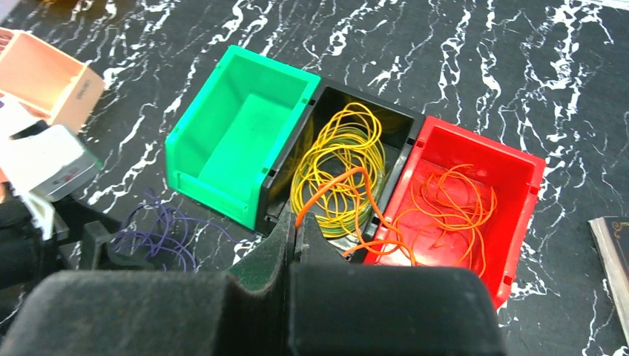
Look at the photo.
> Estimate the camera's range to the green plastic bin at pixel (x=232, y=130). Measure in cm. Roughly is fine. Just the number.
43
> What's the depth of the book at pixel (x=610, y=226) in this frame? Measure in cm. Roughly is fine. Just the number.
33
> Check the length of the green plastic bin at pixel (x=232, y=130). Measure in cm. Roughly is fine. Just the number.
18
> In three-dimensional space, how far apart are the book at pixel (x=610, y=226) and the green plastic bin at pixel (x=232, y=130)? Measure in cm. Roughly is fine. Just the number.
45
